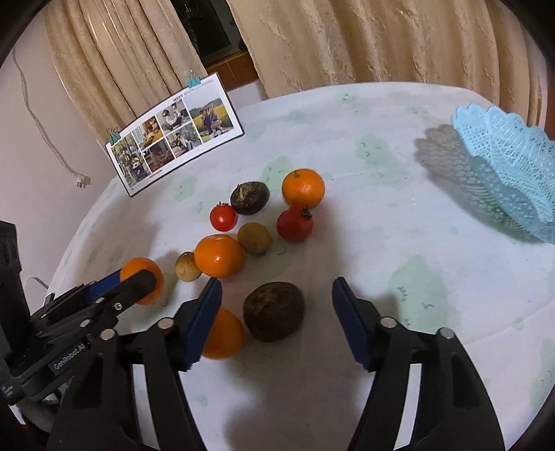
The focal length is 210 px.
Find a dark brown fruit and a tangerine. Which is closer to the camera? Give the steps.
Dark brown fruit: at (274, 309), depth: about 11.6 cm
Tangerine: at (303, 187), depth: about 17.8 cm
Comparison: 11.6 < 17.8
Closer: dark brown fruit
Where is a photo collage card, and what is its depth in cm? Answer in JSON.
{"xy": [197, 119], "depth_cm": 35.7}
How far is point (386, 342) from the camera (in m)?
0.062
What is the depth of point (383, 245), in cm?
14.5
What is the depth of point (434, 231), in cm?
13.4
